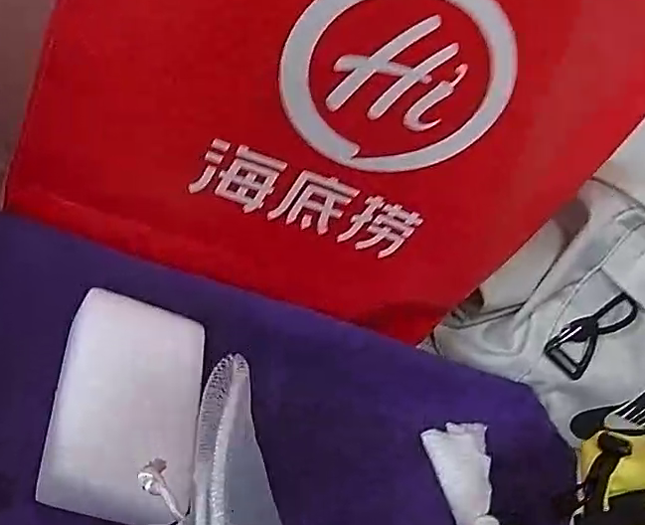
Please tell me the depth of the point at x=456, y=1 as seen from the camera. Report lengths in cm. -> Approximately 18.9 cm
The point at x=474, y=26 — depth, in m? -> Approximately 0.196 m
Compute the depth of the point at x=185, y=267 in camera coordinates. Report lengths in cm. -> Approximately 25.7 cm
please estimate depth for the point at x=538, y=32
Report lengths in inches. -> Approximately 7.9 in
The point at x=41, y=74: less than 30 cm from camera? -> Yes
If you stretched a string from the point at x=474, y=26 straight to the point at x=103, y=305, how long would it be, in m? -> Approximately 0.168 m
